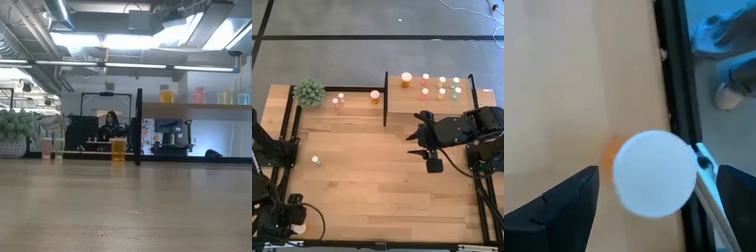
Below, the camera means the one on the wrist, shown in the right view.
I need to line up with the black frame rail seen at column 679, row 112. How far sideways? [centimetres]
With respect to the gripper tips, the lateral displacement of the black frame rail seen at column 679, row 112 is 2.8 cm right.
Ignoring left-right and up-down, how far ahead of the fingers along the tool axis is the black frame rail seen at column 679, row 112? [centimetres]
In the gripper's forward direction, the gap from the tips to the black frame rail seen at column 679, row 112 measures 9.6 cm.
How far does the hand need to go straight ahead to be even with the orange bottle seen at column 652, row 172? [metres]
The forward distance from the fingertips along the tool axis to the orange bottle seen at column 652, row 172 is 0.011 m.
